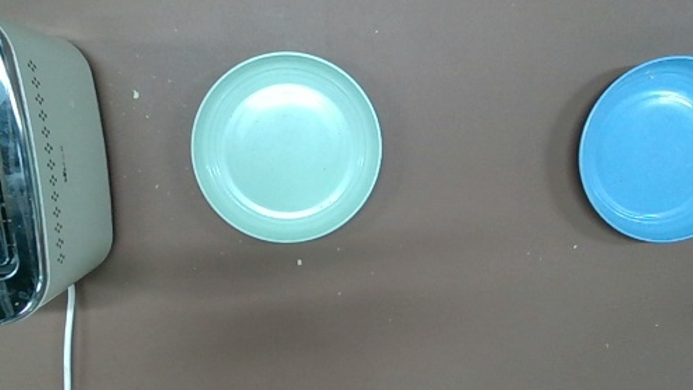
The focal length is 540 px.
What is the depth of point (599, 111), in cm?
57.1
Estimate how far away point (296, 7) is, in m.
0.563
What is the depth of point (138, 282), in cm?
60.7
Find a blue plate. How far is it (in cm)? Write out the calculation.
Pixel: (663, 139)
Endpoints: (661, 58), (661, 240)
Apparent span = 240 - 58 = 182 px
True span: about 19.5 cm
Depth = focal length * true span / apparent span = 540 * 19.5 / 182 = 57.9 cm
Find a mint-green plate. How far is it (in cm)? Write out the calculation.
Pixel: (286, 132)
Endpoints: (192, 147), (381, 147)
Apparent span = 381 - 192 = 189 px
True span: about 19.9 cm
Depth = focal length * true span / apparent span = 540 * 19.9 / 189 = 56.9 cm
